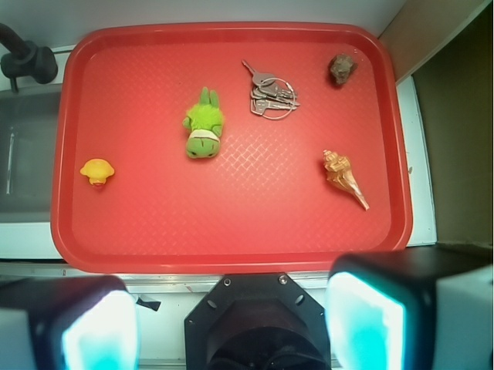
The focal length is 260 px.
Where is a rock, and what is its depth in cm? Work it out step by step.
Location: (342, 68)
Edge pixels: (333, 78), (349, 56)
Size in pixels = sqrt((349 - 333)^2 + (78 - 56)^2) = 27 px
Real size: about 3.3 cm
Depth = focal length * real size / size in pixels = 260 * 3.3 / 27 = 31.8 cm
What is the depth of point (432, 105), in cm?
30.0
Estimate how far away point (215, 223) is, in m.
0.296
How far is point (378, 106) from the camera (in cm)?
31.6
